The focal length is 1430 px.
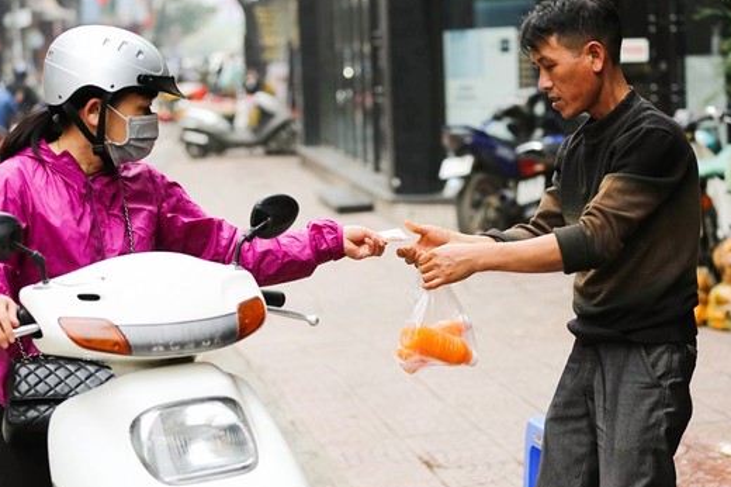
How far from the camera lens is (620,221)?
3.23 metres

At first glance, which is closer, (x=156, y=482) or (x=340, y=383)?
(x=156, y=482)

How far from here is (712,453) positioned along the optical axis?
598cm

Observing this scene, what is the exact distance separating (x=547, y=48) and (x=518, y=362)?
16.2 ft

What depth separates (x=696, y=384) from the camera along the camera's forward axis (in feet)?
24.0

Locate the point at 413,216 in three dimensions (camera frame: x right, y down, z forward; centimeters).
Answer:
(49, -28, 1458)

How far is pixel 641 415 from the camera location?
11.0ft

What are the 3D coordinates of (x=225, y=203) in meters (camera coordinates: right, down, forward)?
(-1.75, -0.50, 17.97)

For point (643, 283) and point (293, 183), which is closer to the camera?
point (643, 283)

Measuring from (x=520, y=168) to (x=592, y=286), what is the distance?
8005mm

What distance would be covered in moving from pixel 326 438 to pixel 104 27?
357 cm

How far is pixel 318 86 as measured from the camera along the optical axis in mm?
24945

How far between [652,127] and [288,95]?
33069mm

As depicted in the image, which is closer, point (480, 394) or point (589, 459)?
point (589, 459)

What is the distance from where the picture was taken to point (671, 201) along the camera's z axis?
335cm

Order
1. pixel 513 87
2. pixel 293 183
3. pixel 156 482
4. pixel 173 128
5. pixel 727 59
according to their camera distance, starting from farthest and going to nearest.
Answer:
pixel 173 128
pixel 293 183
pixel 513 87
pixel 727 59
pixel 156 482

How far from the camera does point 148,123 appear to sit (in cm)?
339

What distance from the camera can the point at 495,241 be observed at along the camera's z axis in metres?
3.57

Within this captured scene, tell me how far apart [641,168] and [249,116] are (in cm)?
2620

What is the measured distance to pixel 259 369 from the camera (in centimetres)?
828

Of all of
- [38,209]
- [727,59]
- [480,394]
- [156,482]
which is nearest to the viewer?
[156,482]

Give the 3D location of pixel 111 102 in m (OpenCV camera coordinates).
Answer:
(-0.60, -0.33, 3.38)

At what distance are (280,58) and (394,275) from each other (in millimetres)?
39534
